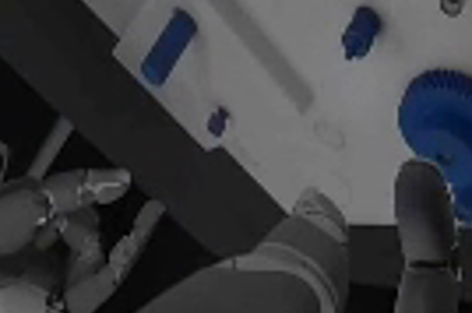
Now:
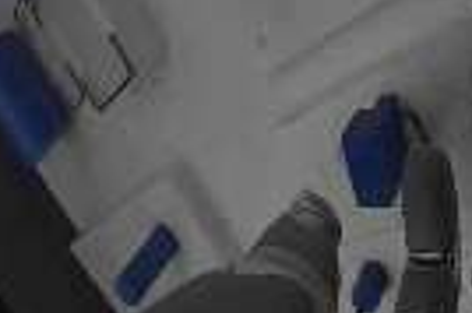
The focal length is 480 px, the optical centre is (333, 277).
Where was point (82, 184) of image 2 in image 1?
out of view
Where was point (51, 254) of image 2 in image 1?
[97, 62]
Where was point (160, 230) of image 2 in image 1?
[177, 14]
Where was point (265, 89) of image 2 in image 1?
out of view
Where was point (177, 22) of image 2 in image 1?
out of view
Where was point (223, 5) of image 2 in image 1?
out of view
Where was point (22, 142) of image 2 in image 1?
out of view
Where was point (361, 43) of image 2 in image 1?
out of view
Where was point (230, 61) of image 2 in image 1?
out of view
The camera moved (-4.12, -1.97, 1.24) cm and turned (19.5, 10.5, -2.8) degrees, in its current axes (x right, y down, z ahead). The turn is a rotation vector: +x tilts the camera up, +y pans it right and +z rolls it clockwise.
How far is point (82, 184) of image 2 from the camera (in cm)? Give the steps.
Same point in image 1: out of view, so can't triangulate
Depth by eye ≈ 28.1 cm
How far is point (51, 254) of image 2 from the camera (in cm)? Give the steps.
Same point in image 1: (97, 62)
Lens distortion: too large to triangulate
Depth by eye ≈ 39.2 cm
